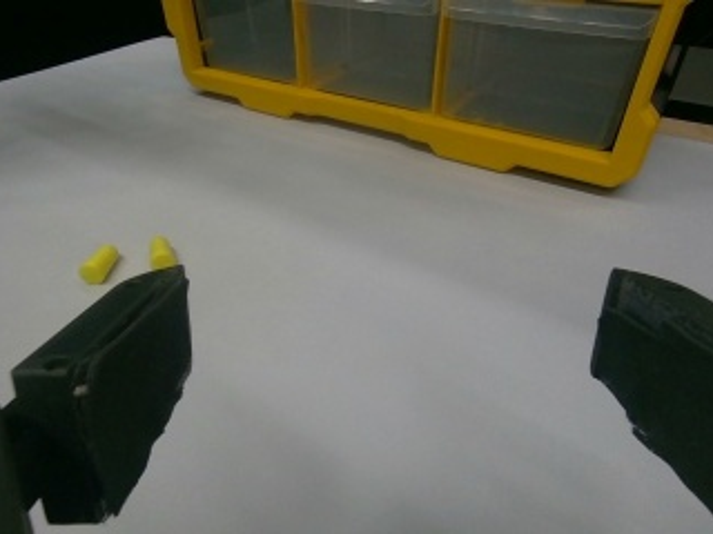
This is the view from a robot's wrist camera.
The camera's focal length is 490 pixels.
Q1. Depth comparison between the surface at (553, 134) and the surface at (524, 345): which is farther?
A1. the surface at (553, 134)

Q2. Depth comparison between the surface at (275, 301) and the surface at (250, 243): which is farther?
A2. the surface at (250, 243)

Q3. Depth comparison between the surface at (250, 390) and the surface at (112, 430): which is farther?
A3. the surface at (250, 390)

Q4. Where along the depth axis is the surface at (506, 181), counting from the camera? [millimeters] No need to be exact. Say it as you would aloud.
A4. three hundred twenty-eight millimetres

